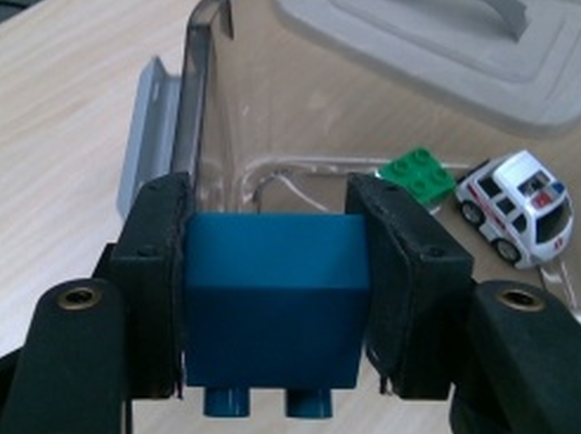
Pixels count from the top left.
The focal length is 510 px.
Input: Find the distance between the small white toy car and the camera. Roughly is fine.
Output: 28cm
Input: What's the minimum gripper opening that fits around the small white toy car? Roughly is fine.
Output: 6cm
